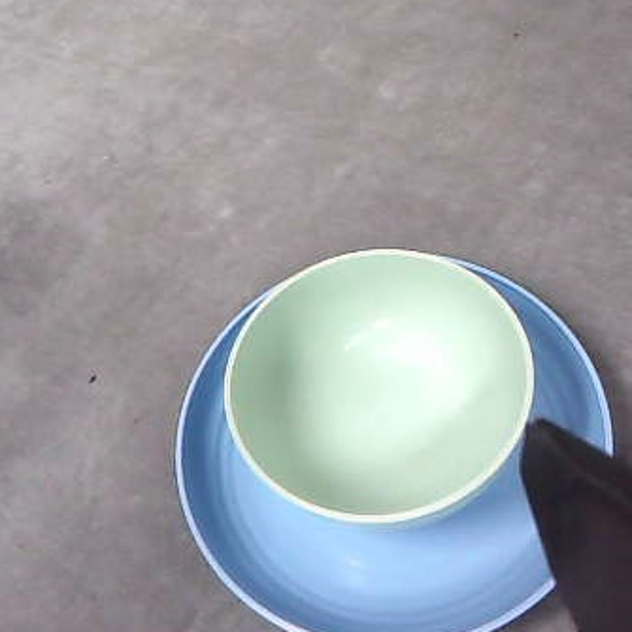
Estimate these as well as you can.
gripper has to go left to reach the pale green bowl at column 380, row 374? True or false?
false
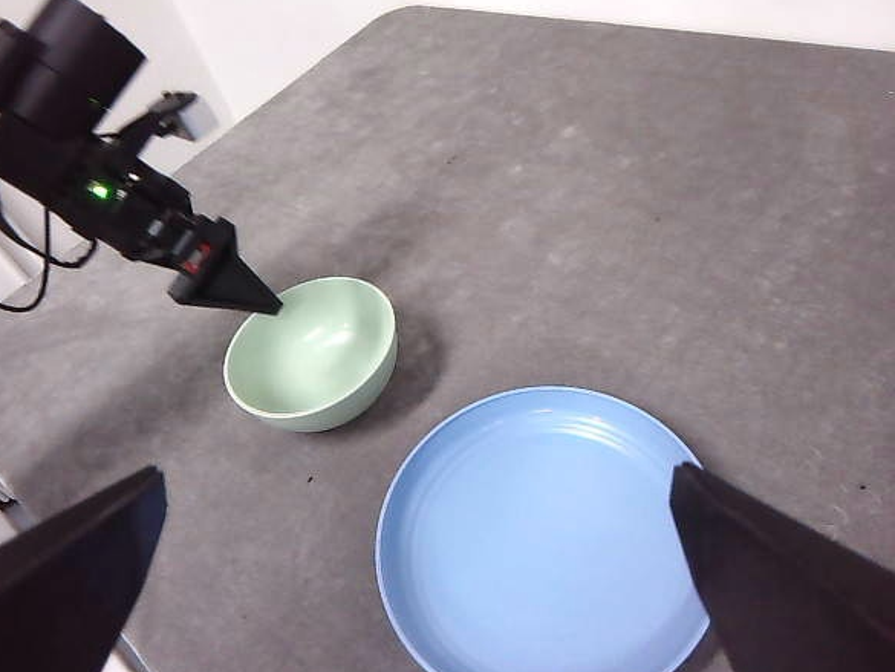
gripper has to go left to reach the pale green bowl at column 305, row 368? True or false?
true
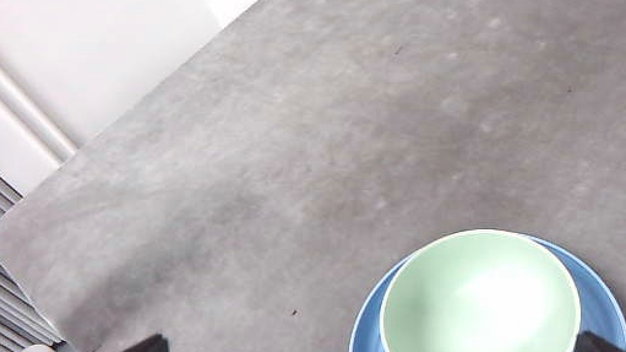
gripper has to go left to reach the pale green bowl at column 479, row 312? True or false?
false
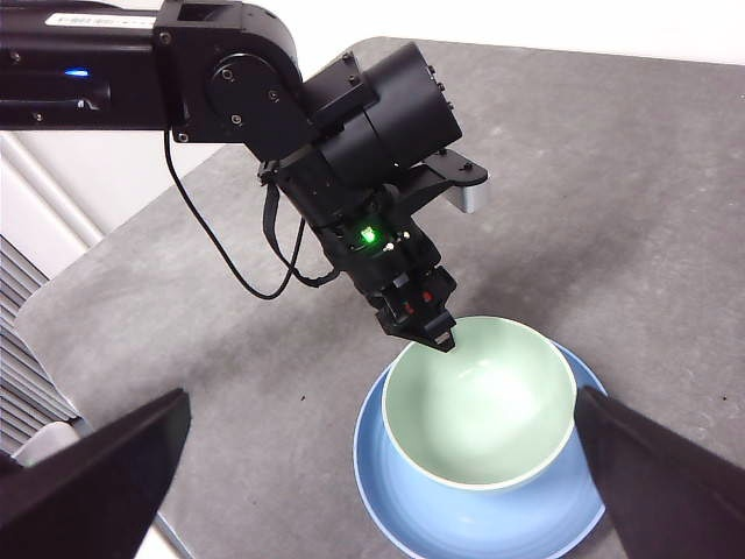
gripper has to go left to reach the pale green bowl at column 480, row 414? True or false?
false
